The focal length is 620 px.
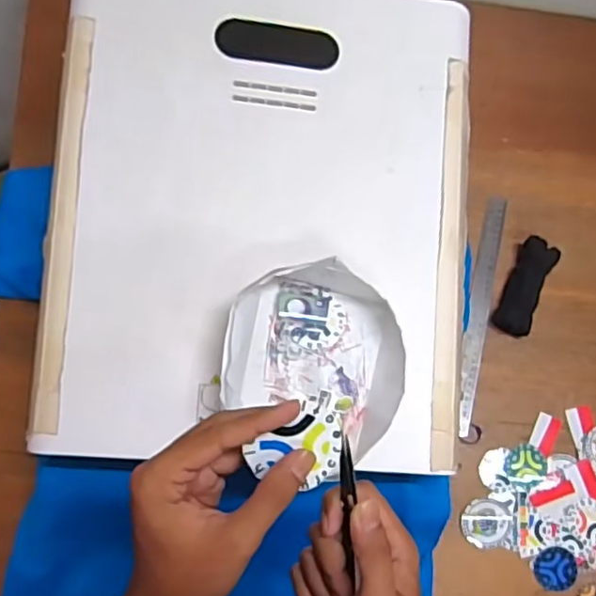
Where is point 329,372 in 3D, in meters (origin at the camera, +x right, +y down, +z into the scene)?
(0.031, 0.072, 0.588)

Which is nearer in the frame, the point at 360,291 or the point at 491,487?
the point at 360,291

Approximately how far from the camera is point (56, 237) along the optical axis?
0.623 m

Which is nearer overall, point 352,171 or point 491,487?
point 352,171

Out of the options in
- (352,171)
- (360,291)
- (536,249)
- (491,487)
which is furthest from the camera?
(536,249)

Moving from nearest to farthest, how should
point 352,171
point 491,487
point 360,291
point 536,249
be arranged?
point 360,291 < point 352,171 < point 491,487 < point 536,249

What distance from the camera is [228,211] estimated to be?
64.9cm

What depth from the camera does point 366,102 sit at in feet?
2.231

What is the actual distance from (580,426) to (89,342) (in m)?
0.597

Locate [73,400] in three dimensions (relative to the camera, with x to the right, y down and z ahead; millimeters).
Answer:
(-203, 96, 574)

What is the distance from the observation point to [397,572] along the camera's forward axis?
1.161 feet

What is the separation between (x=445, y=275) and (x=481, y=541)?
33.2cm

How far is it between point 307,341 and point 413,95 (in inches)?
11.07

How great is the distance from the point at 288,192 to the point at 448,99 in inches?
7.79

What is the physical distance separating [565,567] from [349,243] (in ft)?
1.567

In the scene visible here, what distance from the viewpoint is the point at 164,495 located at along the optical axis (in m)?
0.330

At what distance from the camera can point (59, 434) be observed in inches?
22.05

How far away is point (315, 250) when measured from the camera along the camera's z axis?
2.071 feet

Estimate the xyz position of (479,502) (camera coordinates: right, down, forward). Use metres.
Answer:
(0.227, 0.252, 0.728)

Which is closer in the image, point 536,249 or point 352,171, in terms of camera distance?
point 352,171

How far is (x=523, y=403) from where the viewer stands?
77.8 centimetres

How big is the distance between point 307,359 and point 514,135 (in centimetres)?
51.0

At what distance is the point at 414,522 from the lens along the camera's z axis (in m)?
0.643
